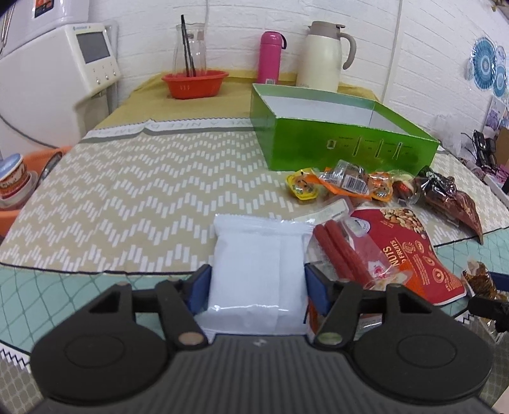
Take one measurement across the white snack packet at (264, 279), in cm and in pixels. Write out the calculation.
Real span ≈ 5.5 cm
Opposite edges: (211, 276), (305, 283)
Span in pixels = sqrt((305 - 211)^2 + (283 - 276)^2) = 94 px
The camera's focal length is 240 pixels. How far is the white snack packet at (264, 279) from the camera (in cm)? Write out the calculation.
Distance from the camera = focal length * real span / span in pixels = 240 * 5.5 / 94 = 14.0 cm
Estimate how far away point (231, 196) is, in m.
0.242
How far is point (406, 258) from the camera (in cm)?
17.5
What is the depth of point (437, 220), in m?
0.247
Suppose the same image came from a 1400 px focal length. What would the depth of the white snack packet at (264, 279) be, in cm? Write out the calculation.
Distance from the camera = focal length * real span / span in pixels = 1400 * 5.5 / 94 = 81.9 cm
